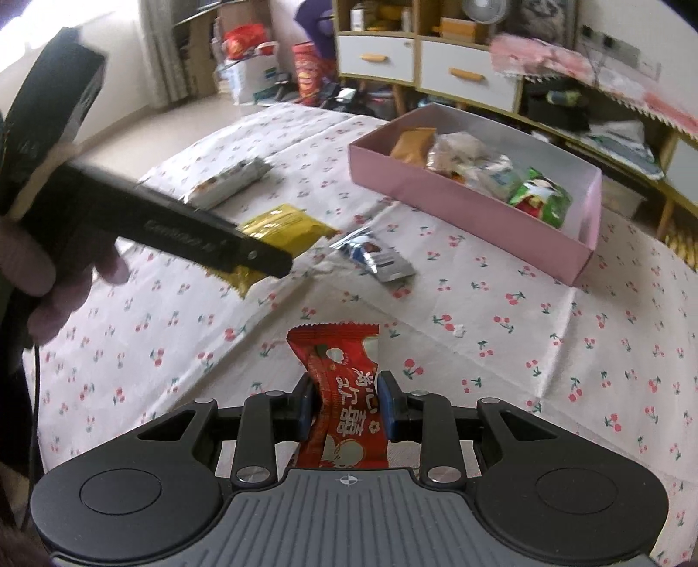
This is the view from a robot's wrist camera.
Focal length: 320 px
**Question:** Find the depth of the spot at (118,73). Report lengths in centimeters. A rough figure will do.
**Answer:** 154 centimeters

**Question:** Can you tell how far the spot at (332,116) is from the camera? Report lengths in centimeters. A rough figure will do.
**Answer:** 48 centimeters

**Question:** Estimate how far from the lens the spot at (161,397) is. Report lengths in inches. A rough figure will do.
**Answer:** 8 inches

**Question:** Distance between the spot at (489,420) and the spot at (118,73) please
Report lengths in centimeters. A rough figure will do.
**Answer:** 292 centimeters

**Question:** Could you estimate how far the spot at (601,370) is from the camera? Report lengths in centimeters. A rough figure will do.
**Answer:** 19 centimeters

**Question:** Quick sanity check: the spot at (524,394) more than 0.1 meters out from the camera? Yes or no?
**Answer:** yes

